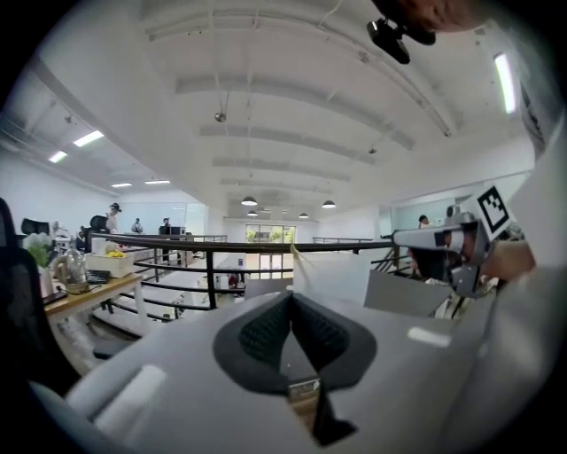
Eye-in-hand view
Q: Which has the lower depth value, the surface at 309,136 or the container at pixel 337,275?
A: the container at pixel 337,275
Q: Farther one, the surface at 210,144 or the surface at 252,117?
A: the surface at 210,144
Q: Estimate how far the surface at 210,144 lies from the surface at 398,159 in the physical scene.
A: 604 centimetres
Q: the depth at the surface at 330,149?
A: 357 centimetres
